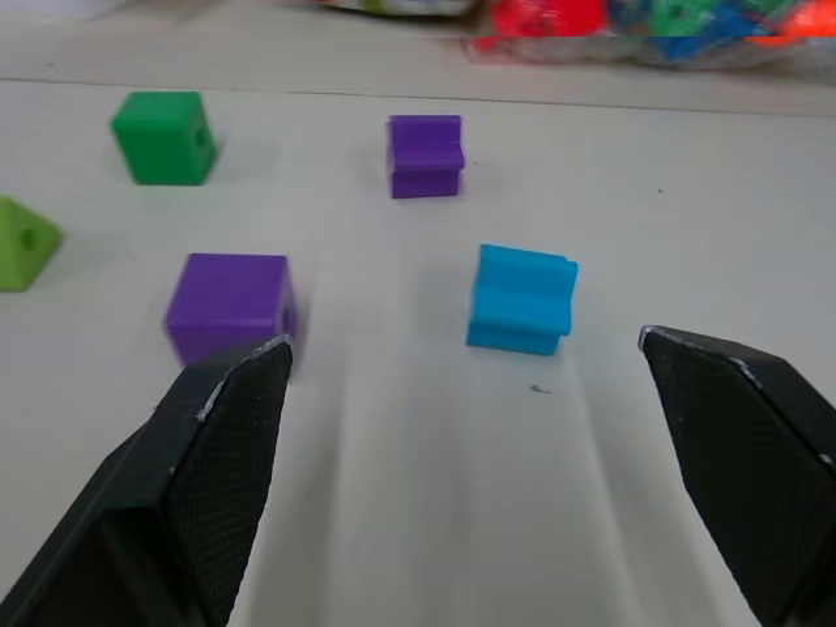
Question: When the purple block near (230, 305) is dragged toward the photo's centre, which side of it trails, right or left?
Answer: left

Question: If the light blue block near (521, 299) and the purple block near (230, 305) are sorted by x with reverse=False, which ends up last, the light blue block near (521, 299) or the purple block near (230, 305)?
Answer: the light blue block

